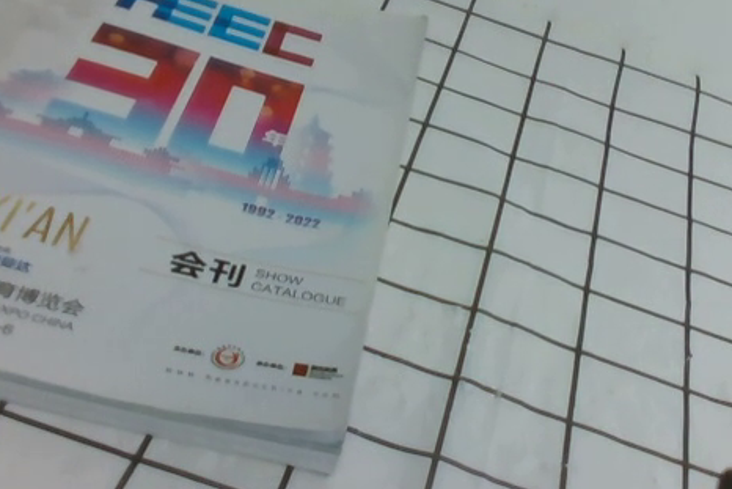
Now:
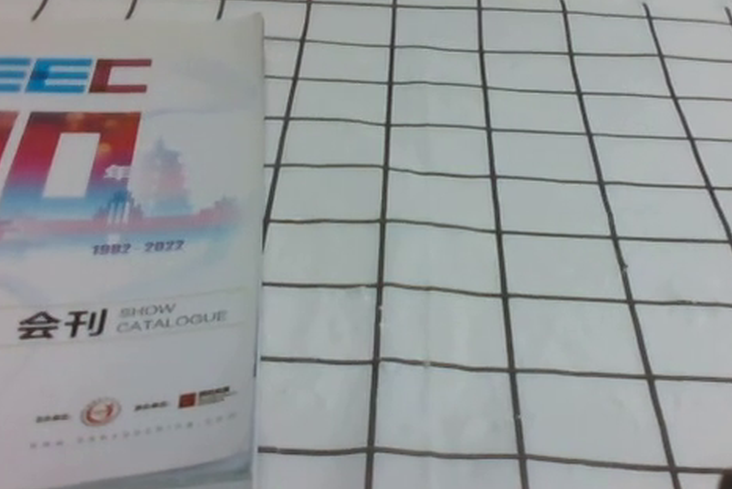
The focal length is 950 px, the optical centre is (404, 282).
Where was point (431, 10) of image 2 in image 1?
[577, 53]
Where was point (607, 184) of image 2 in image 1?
[693, 273]
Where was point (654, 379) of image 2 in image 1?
[688, 468]
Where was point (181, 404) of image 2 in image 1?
[294, 372]
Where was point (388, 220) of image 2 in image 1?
[494, 250]
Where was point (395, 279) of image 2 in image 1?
[487, 307]
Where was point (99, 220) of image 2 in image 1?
[252, 180]
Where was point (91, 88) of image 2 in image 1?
[265, 49]
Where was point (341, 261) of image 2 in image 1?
[445, 277]
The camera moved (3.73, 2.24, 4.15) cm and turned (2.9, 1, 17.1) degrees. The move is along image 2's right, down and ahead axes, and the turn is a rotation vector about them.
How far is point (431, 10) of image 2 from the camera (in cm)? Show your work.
In image 1: (577, 53)
Lens distortion: small
With the camera's turn undone = (577, 53) rotated by (-2.9, -1, -17.1) degrees = (491, 66)
Shift in x = 491 - 431 = 60 px
Pixels from centre = 491 - 404 = 87 px
Depth = (focal length * move right - pixels from centre * move ahead) / shift = (950 * 3.73 - 87 * 4.15) / 60 = (3543.5 - 361.05) / 60 = 3182.45 / 60 = 53.0 cm
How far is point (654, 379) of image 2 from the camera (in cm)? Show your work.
In image 1: (688, 468)
Lens distortion: small
With the camera's turn undone = (688, 468) rotated by (-2.9, -1, -17.1) degrees = (722, 426)
Shift in x = 722 - 654 = 68 px
Pixels from centre = 722 - 404 = 318 px
Depth = (focal length * move right - pixels from centre * move ahead) / shift = (950 * 3.73 - 318 * 4.15) / 68 = (3543.5 - 1319.7) / 68 = 2223.8 / 68 = 32.7 cm
